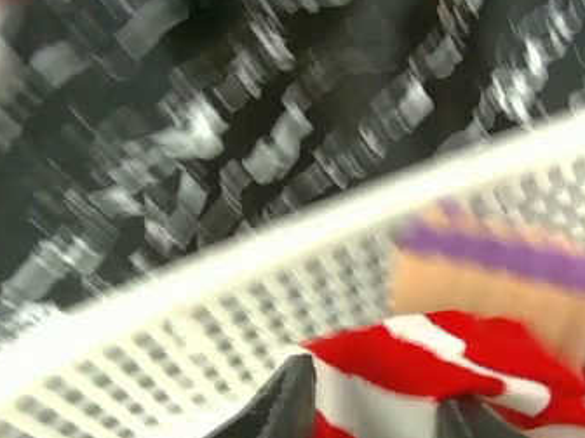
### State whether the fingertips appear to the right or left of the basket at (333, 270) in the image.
Right.

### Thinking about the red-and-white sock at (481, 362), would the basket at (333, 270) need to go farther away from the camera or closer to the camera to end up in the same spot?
Closer.

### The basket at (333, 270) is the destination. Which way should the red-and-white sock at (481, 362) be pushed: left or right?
Left.

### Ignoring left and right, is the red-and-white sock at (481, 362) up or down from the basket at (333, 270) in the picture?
Down.

